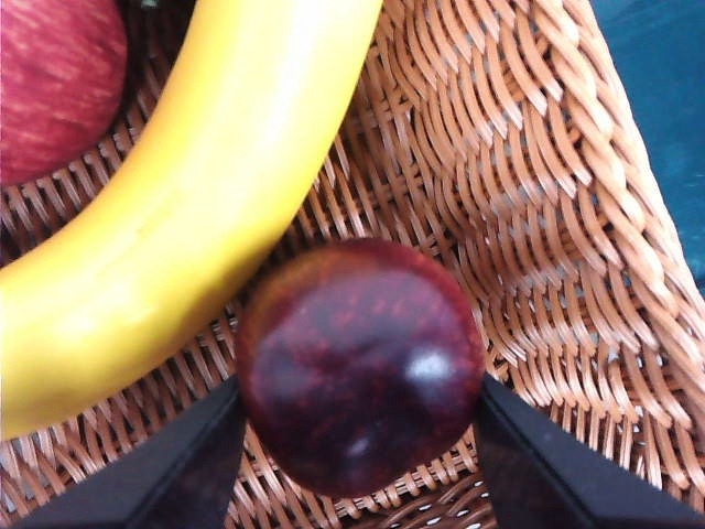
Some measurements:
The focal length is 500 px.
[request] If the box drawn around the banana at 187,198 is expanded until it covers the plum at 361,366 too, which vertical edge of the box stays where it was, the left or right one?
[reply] left
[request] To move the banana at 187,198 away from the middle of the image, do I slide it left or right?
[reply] left
